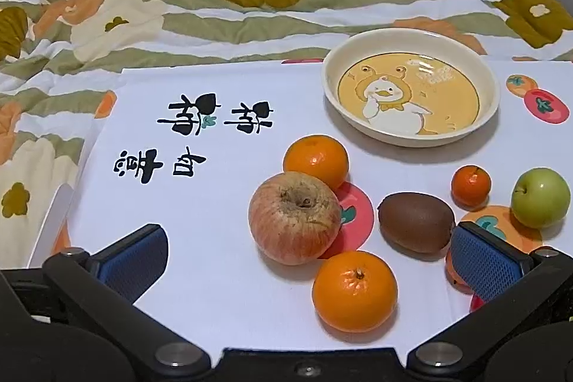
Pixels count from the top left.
The z-distance from the camera to the wrinkled red apple at pixel [293, 211] is 316 millimeters.
The wrinkled red apple at pixel [293, 211] is approximately 69 millimeters in width.
The camera is separated from the striped flowered quilt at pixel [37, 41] by 975 millimeters.
